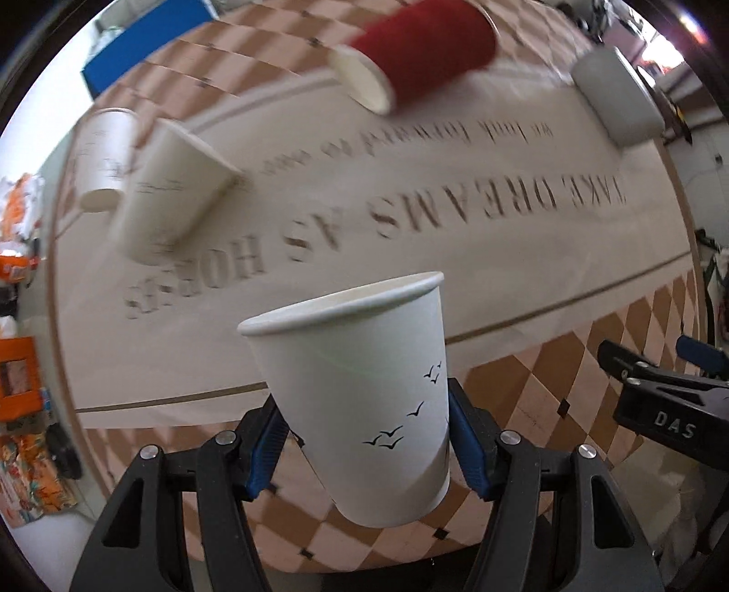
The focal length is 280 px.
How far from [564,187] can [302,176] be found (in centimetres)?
22.9

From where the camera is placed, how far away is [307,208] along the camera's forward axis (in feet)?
0.636

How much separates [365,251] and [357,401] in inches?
5.36

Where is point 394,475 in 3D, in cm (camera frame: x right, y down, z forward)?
(0.9, 5.7, 8.3)

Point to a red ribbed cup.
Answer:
(424, 50)

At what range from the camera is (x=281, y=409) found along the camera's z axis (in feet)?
0.284

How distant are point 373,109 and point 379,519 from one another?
267 mm

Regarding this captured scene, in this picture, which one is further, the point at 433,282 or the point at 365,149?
the point at 365,149

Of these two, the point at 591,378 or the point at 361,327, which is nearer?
the point at 361,327

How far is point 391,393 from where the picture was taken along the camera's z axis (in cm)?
7.4

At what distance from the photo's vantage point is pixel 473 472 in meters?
0.073

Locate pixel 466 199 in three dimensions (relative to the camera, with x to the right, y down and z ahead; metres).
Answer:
(0.076, -0.082, 0.192)

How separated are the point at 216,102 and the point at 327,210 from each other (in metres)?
0.186

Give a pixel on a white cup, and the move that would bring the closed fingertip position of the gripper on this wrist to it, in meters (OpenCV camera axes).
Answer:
(169, 191), offset (-0.140, -0.117, 0.019)

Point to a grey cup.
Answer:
[615,96]

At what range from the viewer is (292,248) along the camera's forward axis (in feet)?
0.635

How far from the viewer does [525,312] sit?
0.624 feet

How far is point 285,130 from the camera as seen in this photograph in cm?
19.5

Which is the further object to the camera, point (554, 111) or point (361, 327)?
point (554, 111)

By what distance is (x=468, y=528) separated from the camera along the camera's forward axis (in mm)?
187
